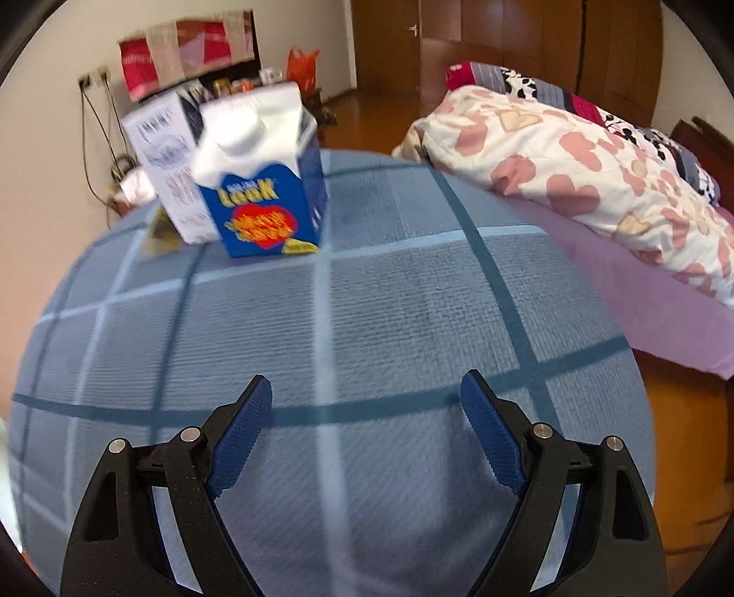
Operator: which is deeper pixel (261, 346) or pixel (236, 278)
A. pixel (261, 346)
B. pixel (236, 278)
Robot: B. pixel (236, 278)
Operator: What's the range from the camera to pixel (508, 300)?
A. 0.15 metres
B. 0.32 metres
C. 1.40 metres
D. 0.66 metres
Robot: A. 0.15 metres
Operator: What's the straight distance from pixel (231, 240) over to pixel (140, 312)?
A. 0.10 metres
B. 0.06 metres
C. 0.04 metres
Robot: A. 0.10 metres
Operator: For this photo, is pixel (231, 240) or pixel (179, 413) closer to the camera?
A. pixel (231, 240)
B. pixel (179, 413)
Robot: B. pixel (179, 413)
Operator: Pixel (140, 312) vs pixel (244, 170): is the first one farther from the camera?
A. No
B. Yes
Robot: B. Yes
Operator: Report the point-to-point distance between pixel (261, 346) and pixel (236, 278).
A. 0.06 metres
B. 0.04 metres
Robot: A. 0.06 metres
